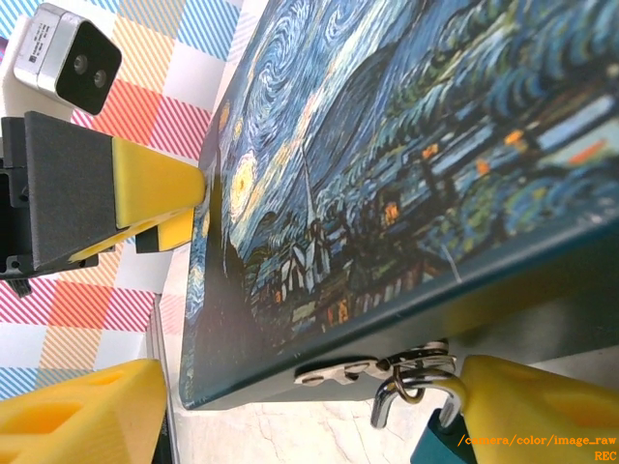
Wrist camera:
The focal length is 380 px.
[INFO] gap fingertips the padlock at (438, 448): 1.4 inches
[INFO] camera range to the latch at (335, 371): 2.8 inches
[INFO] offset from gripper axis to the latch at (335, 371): Right by 0.2 inches / up by 0.7 inches
